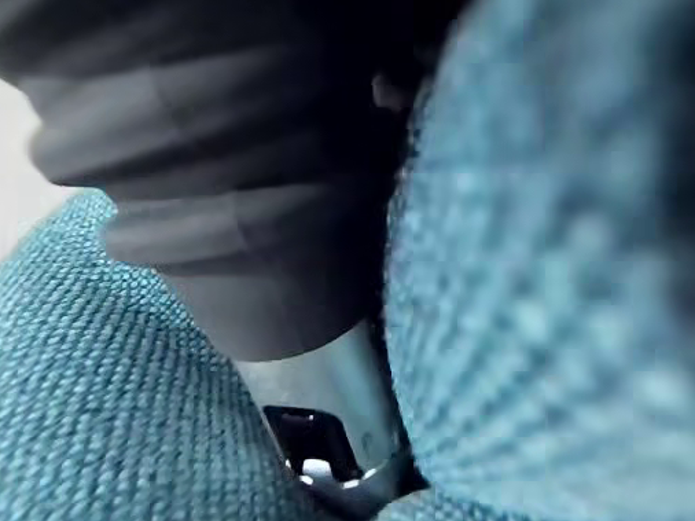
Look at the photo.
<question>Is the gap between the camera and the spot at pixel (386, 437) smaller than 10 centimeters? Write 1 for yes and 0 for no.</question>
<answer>1</answer>
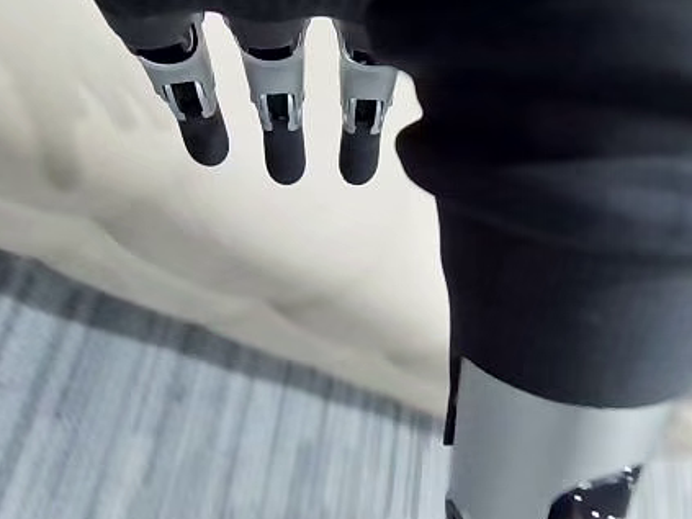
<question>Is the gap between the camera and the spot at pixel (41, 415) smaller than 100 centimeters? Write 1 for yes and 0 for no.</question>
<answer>1</answer>
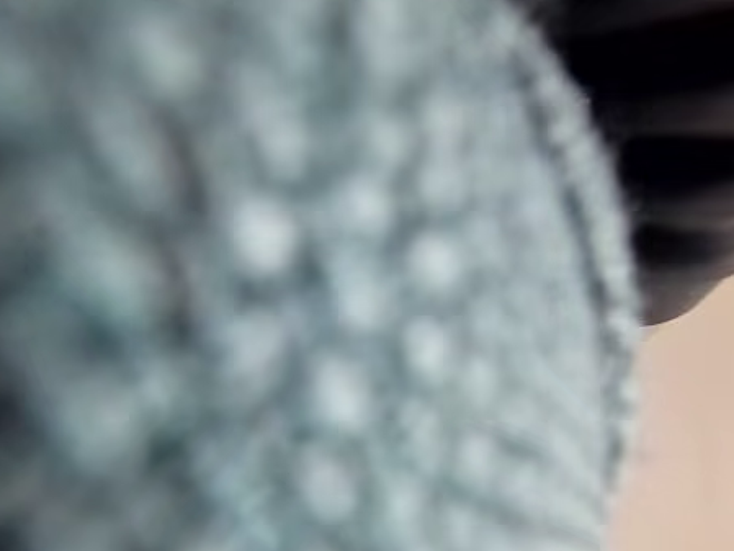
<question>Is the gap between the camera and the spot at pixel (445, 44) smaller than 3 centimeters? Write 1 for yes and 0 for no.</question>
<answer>0</answer>
